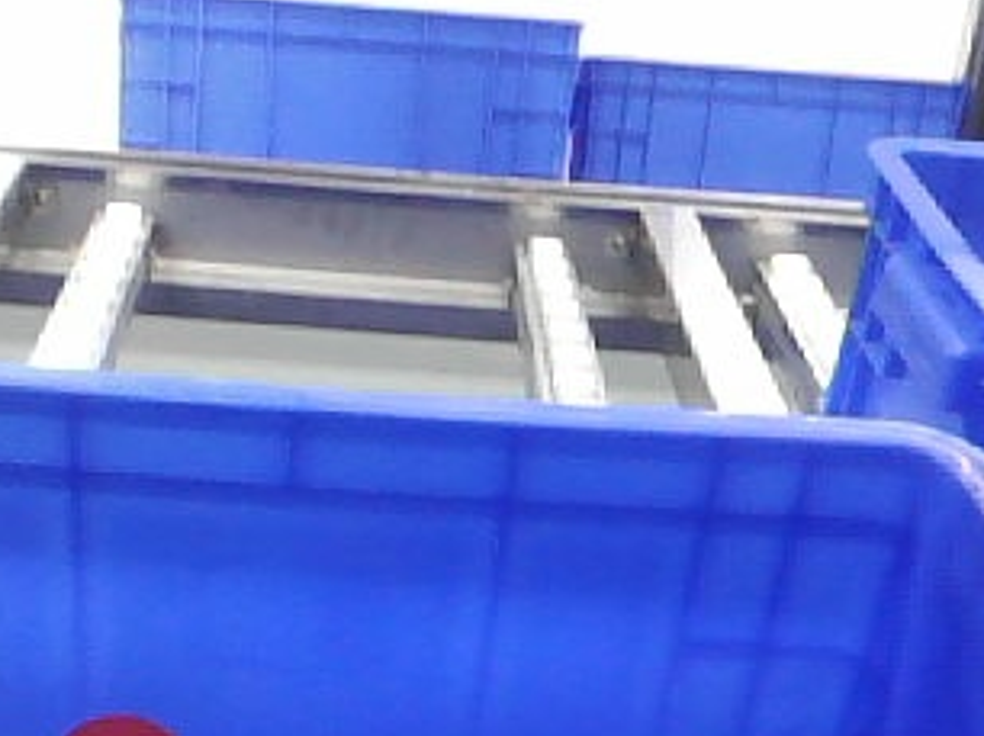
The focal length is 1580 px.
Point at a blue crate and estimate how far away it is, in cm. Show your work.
Position in the image: (226, 72)
Endpoints: (124, 67), (570, 101)
Size in pixels = √((570 − 124)² + (101 − 67)²) = 447 px
Real size ≈ 41.5 cm
Depth = focal length × real size ÷ size in pixels = 1580 × 41.5 ÷ 447 = 146.7 cm
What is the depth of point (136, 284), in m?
1.094
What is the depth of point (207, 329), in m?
1.146
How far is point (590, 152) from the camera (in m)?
1.810
